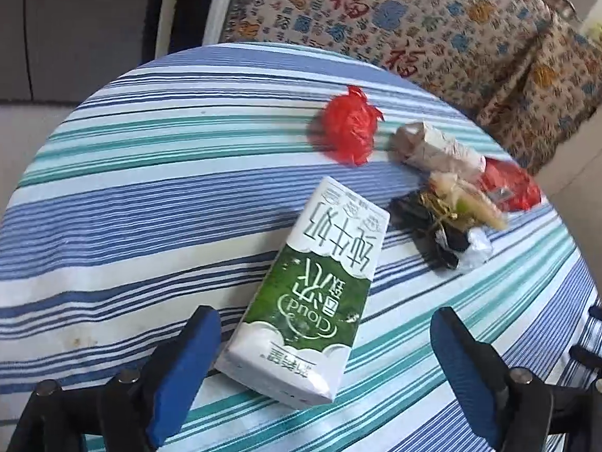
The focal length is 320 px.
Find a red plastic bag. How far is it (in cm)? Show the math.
Pixel: (348, 123)
Edges: (319, 114), (375, 134)
Apparent size = √((375 - 319)² + (134 - 114)²) = 59 px
Real size ≈ 5.0 cm
Depth = focal length × real size / apparent size = 320 × 5.0 / 59 = 27.1 cm
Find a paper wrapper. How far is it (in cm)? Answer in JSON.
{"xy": [436, 146], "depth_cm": 28.4}
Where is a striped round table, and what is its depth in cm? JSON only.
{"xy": [120, 224], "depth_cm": 16.1}
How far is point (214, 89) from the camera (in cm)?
27.1
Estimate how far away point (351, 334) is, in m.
0.135
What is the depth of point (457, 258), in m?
0.221
